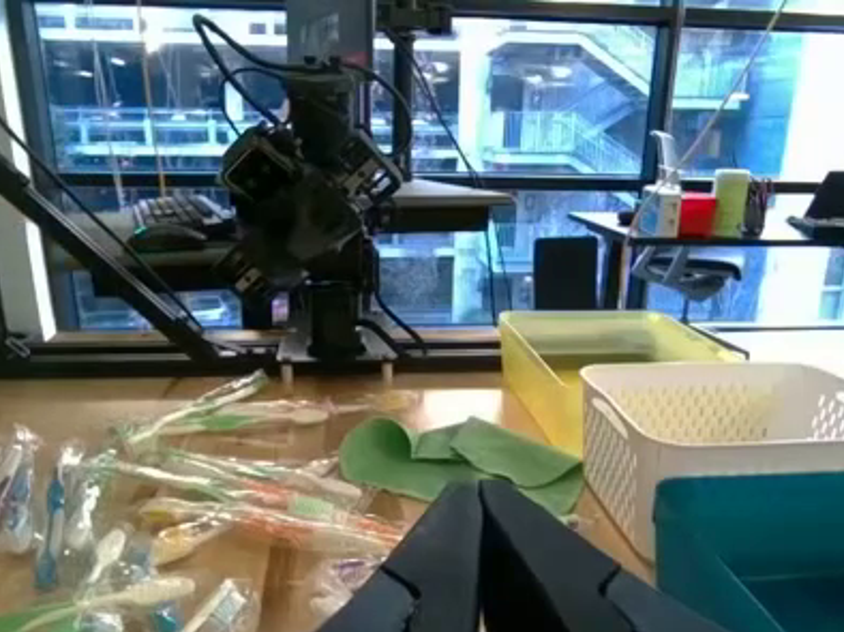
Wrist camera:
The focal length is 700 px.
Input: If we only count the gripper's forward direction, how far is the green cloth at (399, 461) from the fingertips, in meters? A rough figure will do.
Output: around 0.39 m
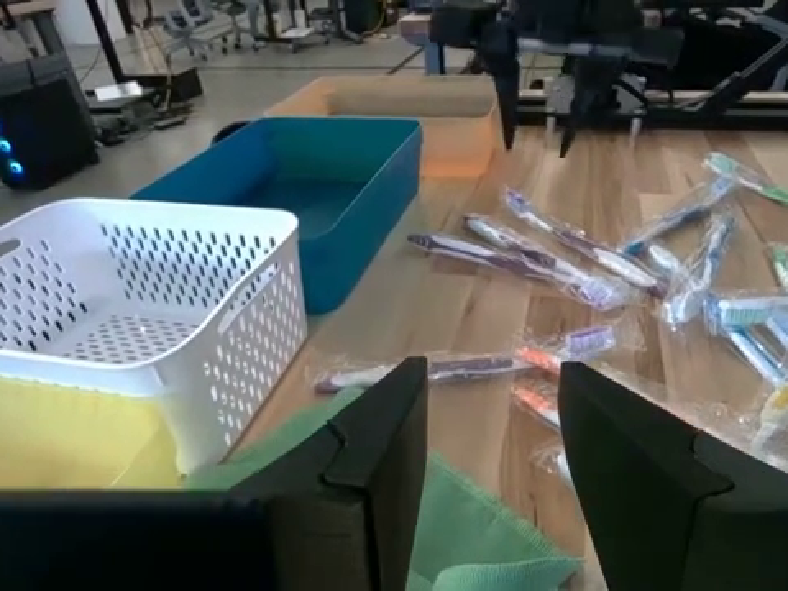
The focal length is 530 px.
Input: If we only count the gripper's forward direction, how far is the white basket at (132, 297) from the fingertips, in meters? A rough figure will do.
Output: around 0.27 m
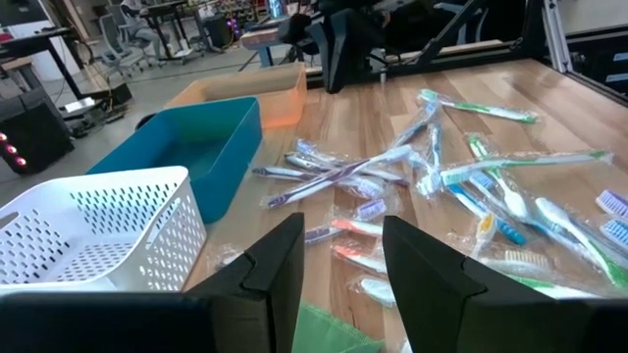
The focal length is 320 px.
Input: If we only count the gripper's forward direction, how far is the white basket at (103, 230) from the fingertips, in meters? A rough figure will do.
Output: around 0.24 m
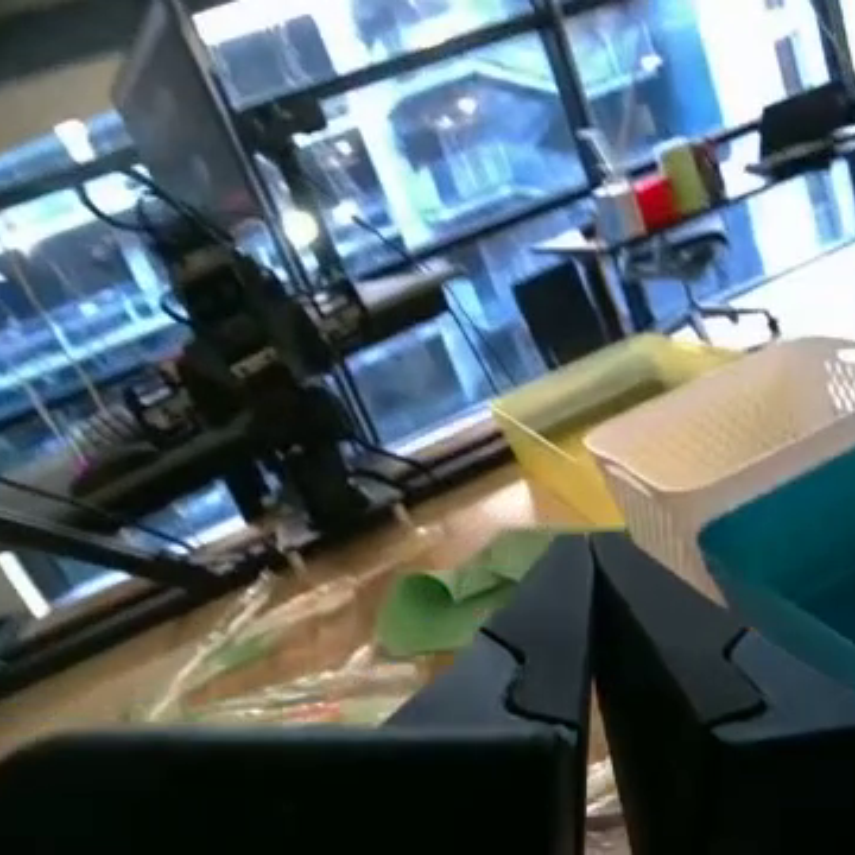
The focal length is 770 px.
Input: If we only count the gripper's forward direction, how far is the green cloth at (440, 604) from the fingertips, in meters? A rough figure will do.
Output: around 0.37 m
